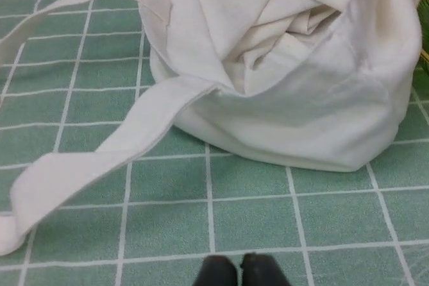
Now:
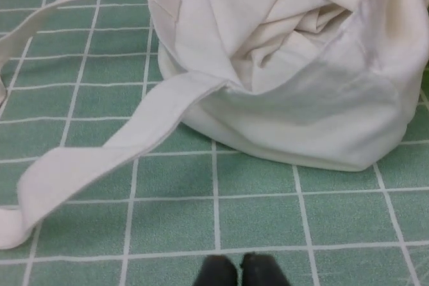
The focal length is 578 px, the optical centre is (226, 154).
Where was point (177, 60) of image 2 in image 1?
[169, 64]
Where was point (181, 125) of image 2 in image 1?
[174, 128]
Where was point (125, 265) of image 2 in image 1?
[120, 270]
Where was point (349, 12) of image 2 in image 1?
[339, 13]
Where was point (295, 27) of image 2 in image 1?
[287, 29]
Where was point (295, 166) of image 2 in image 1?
[289, 167]
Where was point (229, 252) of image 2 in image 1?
[226, 254]
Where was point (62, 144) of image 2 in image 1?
[55, 150]
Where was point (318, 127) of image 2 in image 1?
[310, 128]
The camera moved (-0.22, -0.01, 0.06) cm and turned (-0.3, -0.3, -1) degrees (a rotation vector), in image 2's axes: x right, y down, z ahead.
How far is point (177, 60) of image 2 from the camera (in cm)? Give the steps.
In image 1: (169, 64)
Lens distortion: small
Corrected for the turn = (169, 64) rotated by (0.3, 0.3, 1) degrees = (174, 60)
Disparity in x = 174 - 177 = -3 px, too small to triangulate
Depth: about 34.4 cm
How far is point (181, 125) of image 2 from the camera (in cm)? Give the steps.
In image 1: (174, 128)
Lens distortion: small
Corrected for the turn = (174, 128) rotated by (0.3, 0.3, 1) degrees = (178, 124)
Disparity in x = 178 - 181 = -3 px, too small to triangulate
Depth: about 37.2 cm
